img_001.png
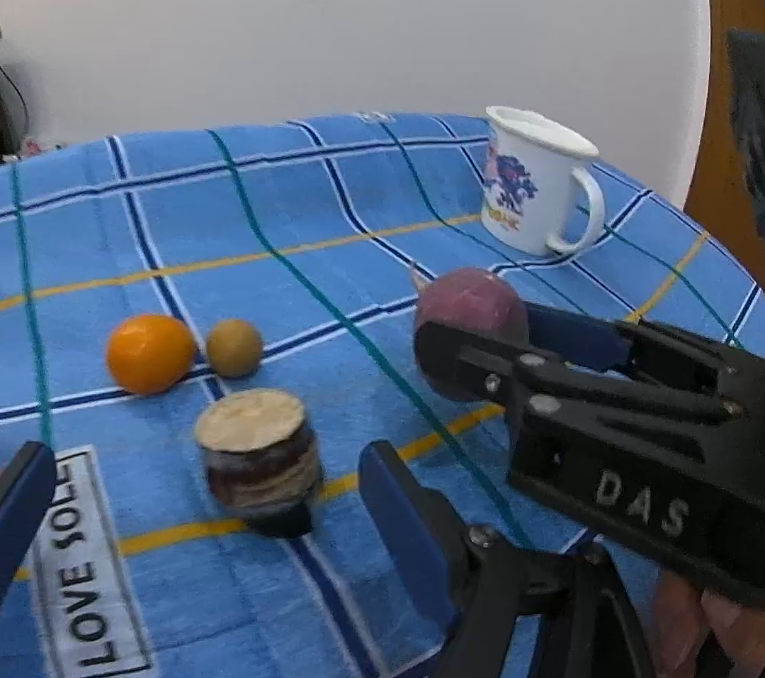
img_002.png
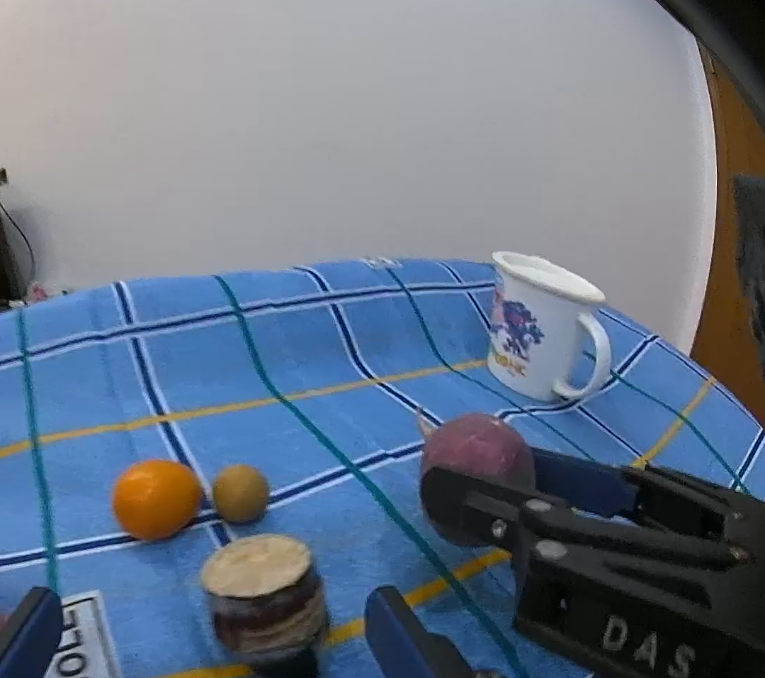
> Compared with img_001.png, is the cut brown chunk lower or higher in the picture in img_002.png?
Lower
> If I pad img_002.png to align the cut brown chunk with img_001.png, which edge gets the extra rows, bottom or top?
Bottom
